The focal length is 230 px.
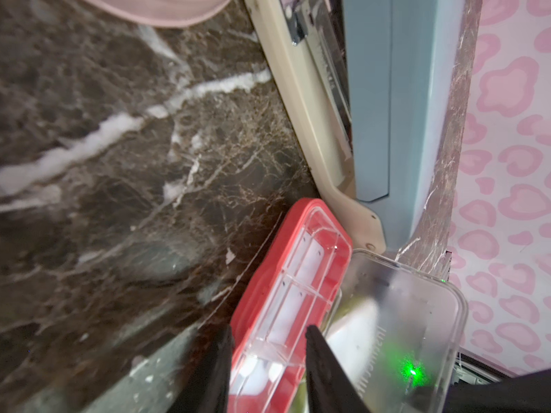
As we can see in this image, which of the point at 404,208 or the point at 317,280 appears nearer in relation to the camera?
the point at 404,208

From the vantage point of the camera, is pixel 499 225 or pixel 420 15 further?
pixel 499 225

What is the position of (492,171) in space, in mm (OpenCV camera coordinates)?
(445, -68, 490)

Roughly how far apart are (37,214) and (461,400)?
0.601ft

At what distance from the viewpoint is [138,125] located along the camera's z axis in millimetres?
73

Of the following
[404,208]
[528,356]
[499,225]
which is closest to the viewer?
[404,208]

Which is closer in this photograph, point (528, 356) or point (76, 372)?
point (76, 372)

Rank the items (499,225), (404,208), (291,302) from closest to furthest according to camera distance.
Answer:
(404,208), (291,302), (499,225)

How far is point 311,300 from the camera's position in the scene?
147 mm

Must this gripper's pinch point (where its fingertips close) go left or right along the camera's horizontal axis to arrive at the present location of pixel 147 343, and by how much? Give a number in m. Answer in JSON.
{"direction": "left", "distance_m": 0.046}

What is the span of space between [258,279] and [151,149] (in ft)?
0.226

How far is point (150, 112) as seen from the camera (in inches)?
2.94

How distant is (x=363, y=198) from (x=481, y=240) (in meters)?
0.603

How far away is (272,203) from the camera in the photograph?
4.77 inches

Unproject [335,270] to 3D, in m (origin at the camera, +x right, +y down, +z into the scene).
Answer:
(0.039, 0.039, 0.153)

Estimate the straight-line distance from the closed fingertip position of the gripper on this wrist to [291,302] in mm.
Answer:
43

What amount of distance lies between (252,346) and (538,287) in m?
0.702

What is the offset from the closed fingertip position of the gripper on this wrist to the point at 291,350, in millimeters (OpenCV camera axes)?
(12, 31, 44)

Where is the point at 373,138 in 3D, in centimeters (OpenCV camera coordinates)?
(4.1, -2.7, 9.8)

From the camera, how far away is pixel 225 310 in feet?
0.364

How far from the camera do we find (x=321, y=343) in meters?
0.083

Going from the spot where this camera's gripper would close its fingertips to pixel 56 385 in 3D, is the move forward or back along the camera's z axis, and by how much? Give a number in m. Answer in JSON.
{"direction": "back", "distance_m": 0.026}

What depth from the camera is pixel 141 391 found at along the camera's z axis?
89mm

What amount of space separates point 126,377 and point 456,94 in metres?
0.475

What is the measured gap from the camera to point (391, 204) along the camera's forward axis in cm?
12.0

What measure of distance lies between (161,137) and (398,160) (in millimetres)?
93

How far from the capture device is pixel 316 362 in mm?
81
